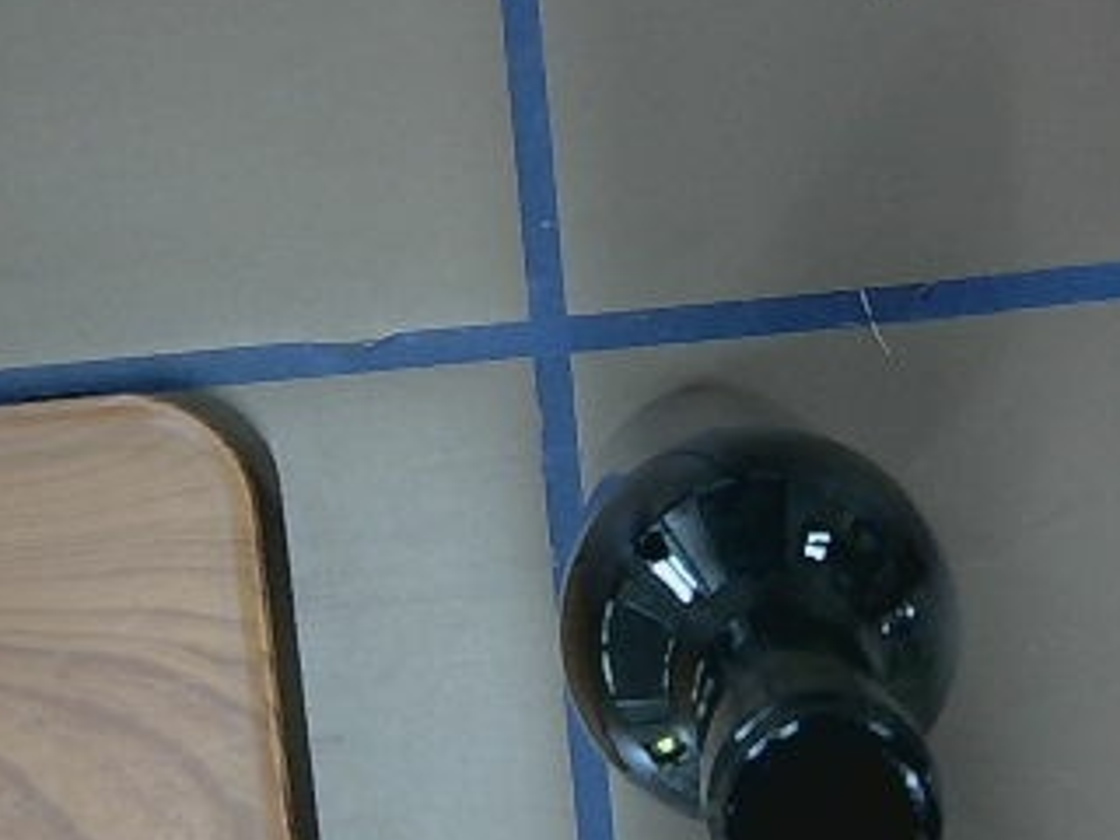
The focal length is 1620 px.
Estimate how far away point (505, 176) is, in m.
0.435
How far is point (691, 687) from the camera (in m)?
0.271
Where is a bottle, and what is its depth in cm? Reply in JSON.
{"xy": [754, 586], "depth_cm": 27.4}
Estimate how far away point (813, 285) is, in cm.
43.7
